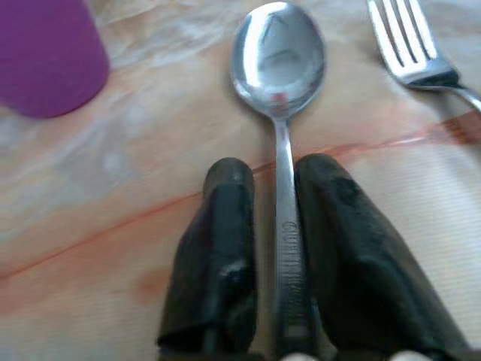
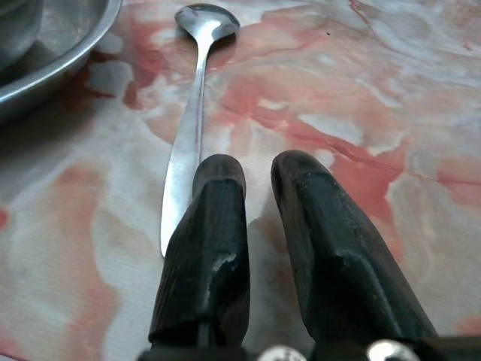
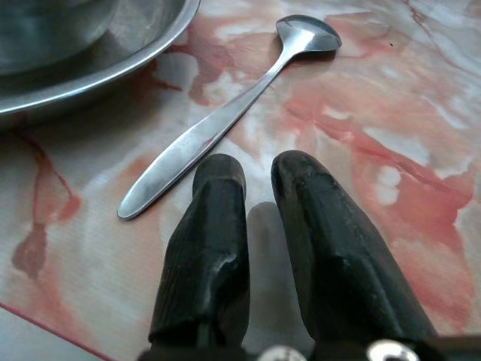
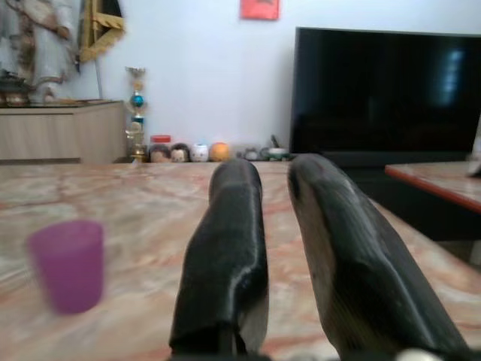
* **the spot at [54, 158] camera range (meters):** 1.04
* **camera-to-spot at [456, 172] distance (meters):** 0.90
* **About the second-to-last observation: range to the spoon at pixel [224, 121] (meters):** 0.14
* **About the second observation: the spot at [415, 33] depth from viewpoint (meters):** 0.25
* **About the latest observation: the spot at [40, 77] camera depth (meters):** 1.24
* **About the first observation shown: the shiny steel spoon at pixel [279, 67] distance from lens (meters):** 0.14
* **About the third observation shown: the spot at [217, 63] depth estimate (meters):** 0.16
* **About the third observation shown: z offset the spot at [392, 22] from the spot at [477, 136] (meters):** 0.08
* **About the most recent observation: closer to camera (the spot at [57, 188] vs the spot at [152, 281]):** spot at [152, 281]
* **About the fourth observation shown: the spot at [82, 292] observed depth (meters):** 0.31
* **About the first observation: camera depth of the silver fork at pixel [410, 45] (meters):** 0.13
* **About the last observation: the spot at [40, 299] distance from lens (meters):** 0.33
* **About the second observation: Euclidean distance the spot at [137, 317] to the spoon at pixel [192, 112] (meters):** 0.09
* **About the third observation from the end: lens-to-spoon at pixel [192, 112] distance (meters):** 0.15
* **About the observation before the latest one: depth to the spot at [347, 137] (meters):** 0.15
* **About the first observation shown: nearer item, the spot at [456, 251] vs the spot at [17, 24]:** spot at [456, 251]
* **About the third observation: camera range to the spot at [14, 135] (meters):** 0.11
